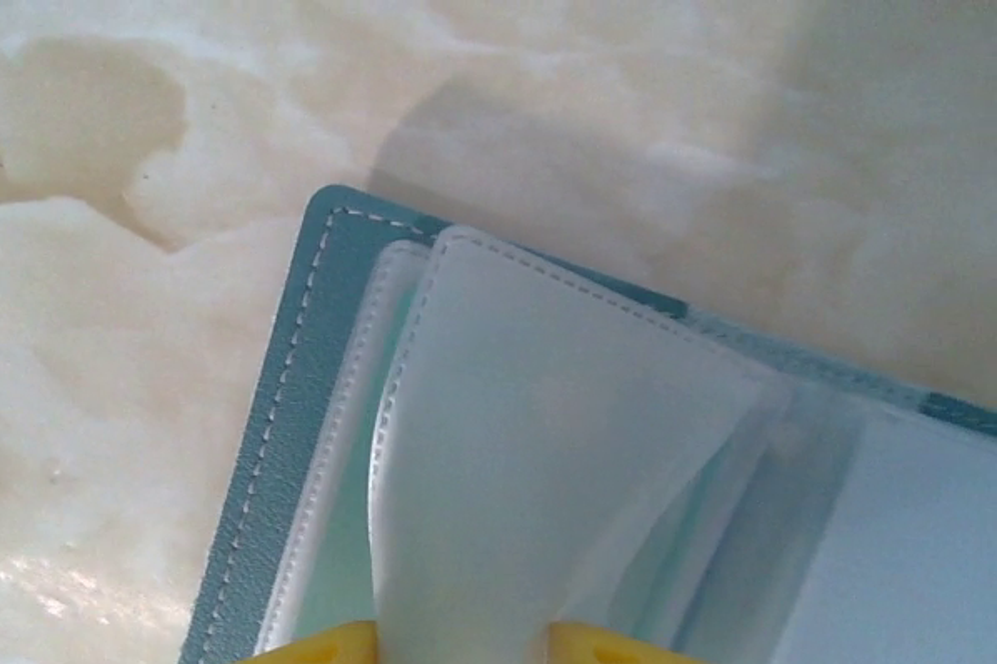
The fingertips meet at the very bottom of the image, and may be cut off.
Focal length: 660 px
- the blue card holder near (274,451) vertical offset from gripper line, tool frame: Up 2 cm
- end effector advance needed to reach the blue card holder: 2 cm
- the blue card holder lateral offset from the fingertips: Left 3 cm
